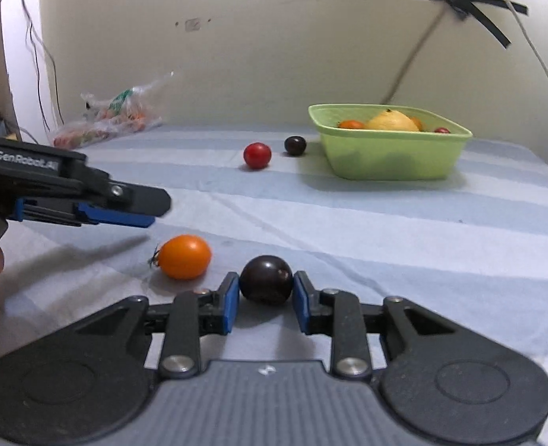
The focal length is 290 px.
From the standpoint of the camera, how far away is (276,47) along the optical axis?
448 mm

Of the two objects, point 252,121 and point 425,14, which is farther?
point 252,121

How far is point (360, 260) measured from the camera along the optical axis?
0.169 meters

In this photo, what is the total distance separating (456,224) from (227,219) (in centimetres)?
17.7

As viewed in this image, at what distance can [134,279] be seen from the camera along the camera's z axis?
16.6 centimetres

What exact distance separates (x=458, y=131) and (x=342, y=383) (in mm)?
301

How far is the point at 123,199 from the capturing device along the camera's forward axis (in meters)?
0.149

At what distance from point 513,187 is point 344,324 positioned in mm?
300

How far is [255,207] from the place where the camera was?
231mm

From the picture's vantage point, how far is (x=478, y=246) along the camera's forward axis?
16.5 centimetres

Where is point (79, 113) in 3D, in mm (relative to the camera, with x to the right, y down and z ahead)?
(-555, -307, 649)

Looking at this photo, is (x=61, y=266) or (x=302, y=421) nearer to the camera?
(x=302, y=421)

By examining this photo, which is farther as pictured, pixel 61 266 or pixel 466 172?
pixel 466 172

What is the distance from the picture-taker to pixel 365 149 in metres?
0.241

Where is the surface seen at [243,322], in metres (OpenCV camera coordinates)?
(-0.014, 0.048, 0.134)

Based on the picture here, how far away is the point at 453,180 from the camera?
254mm

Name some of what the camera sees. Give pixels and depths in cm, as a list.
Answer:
- green basket (390, 157): 24.4 cm
- dark plum (267, 285): 12.5 cm

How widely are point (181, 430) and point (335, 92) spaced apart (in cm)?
51.4
